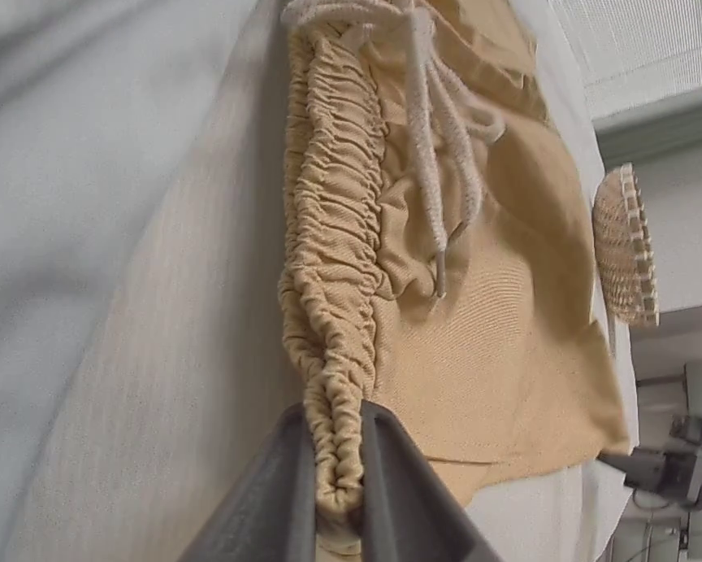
Question: Which has the larger distance to the camera, the spot at 396,176 or the spot at 209,206? Tell me briefly.
Answer: The spot at 396,176 is the farther one.

Question: The spot at 529,459 or the spot at 65,85: which one is nearer the camera? Tell me briefly.
Answer: The spot at 65,85 is closer to the camera.

Question: Identify the one closer to the camera: the spot at 88,416 or the spot at 207,405. Tell me briefly.
Answer: the spot at 88,416

